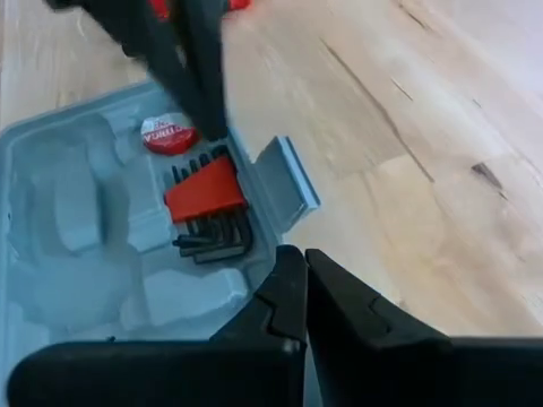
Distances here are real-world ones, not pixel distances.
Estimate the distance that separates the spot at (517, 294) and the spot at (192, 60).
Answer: around 6.1 in
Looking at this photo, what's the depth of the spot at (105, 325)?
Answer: around 5.9 in
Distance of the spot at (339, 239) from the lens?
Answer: around 6.7 in
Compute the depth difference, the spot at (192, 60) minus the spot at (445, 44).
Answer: around -4.3 in
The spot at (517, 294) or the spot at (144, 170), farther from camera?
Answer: the spot at (144, 170)
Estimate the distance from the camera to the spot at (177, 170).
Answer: around 7.2 in
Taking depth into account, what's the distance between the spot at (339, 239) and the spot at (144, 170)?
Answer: around 4.0 in
